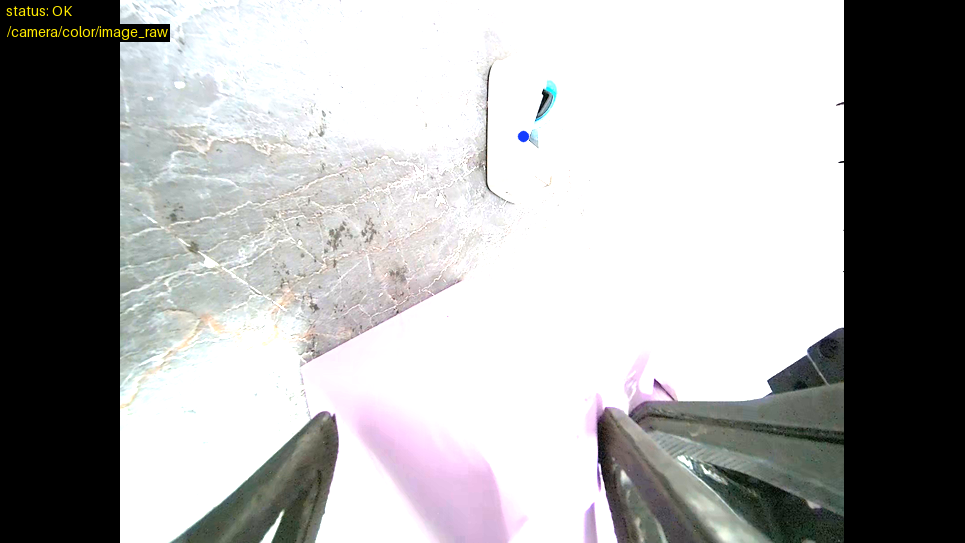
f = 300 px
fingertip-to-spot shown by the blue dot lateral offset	Right: 2.0 in.
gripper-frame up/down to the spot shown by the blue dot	Up: 2.3 in.
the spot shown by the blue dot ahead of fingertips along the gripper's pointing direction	8.2 in.
